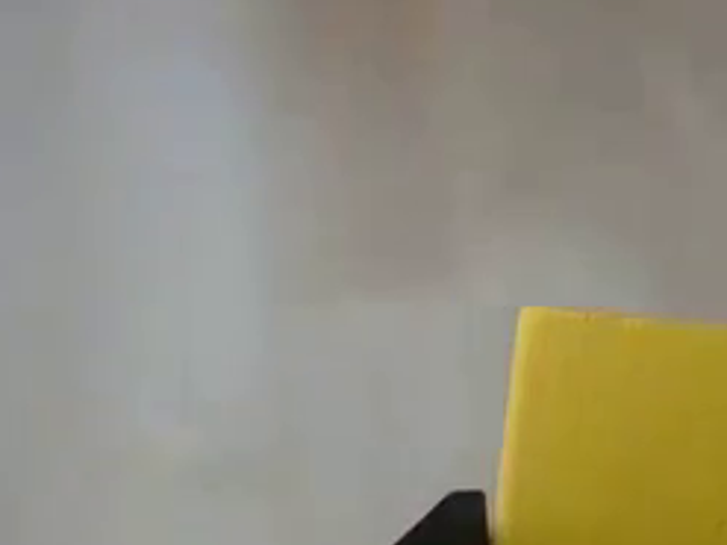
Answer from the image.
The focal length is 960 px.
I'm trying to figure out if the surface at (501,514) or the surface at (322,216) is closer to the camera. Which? The surface at (501,514)
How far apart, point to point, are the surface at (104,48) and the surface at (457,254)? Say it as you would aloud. Four inches
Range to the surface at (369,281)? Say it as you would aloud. Nine inches
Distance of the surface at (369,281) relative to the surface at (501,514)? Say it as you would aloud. Five inches
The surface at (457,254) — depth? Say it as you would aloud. Nine inches
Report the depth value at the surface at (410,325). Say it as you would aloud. Eight inches
